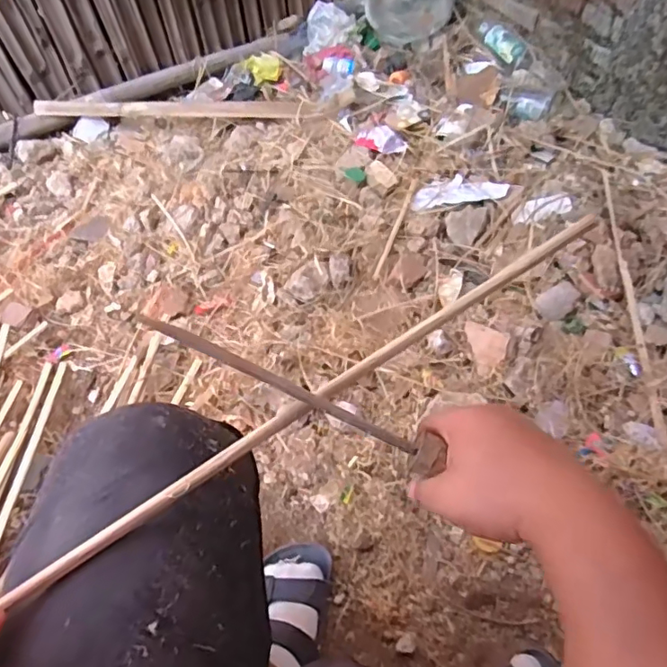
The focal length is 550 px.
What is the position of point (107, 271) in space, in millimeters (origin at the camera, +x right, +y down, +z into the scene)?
(-434, -120, 1056)

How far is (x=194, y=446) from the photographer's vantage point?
0.437m

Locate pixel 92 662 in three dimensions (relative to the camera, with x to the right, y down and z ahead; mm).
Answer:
(-153, 208, 348)

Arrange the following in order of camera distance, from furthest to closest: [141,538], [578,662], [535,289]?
[535,289] > [141,538] > [578,662]

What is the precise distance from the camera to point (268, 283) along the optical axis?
0.995 metres

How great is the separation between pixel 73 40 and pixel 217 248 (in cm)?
60.9

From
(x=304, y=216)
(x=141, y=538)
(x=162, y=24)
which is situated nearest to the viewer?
(x=141, y=538)

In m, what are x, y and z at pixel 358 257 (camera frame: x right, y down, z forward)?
(0.045, -0.140, 1.010)

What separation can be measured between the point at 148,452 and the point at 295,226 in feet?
2.349

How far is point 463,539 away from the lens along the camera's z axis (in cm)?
76.0

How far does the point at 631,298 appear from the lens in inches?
35.27

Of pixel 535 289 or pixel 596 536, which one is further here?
pixel 535 289

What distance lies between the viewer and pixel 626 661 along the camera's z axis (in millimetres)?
266

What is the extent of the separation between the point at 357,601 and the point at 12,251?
91.3 centimetres

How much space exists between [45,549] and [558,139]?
1190 millimetres

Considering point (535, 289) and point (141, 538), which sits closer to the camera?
point (141, 538)

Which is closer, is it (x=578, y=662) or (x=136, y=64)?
(x=578, y=662)

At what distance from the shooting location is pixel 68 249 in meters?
1.098

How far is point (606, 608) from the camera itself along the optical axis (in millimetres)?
282

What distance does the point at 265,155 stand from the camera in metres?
1.200

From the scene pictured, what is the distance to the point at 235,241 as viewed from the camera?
3.504 ft

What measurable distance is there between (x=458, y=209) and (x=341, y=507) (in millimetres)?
586

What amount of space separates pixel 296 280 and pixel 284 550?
45.8 cm
